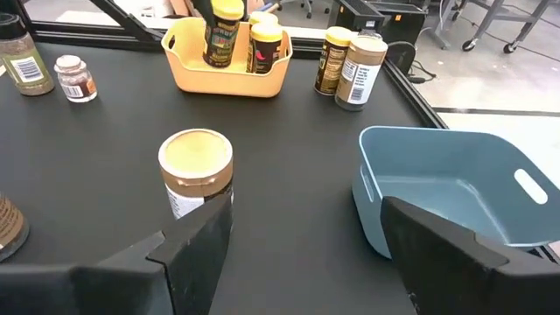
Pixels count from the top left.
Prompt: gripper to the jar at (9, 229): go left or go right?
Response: left

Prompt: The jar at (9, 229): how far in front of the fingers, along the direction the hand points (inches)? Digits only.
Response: 4.6

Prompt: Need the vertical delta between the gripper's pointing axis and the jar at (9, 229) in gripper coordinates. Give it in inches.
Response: down: 3.6

